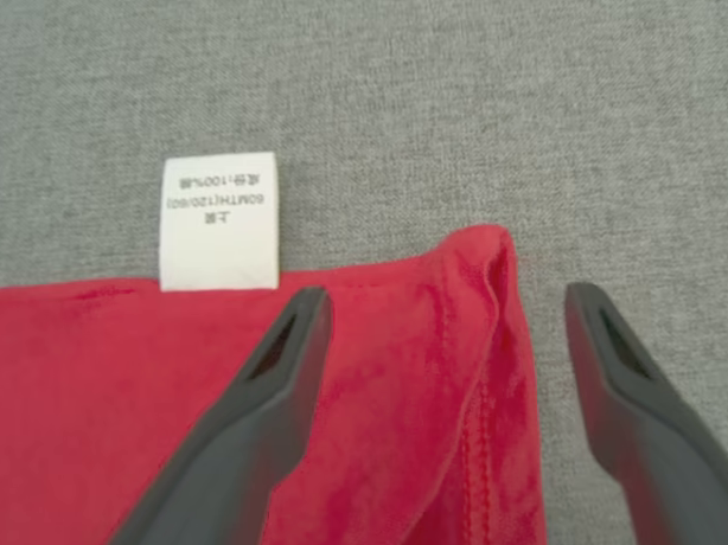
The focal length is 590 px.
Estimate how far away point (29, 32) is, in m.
0.17
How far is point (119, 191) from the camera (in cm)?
14.9
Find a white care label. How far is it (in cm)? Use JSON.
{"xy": [219, 228], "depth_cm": 13.4}
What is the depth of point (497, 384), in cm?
12.6
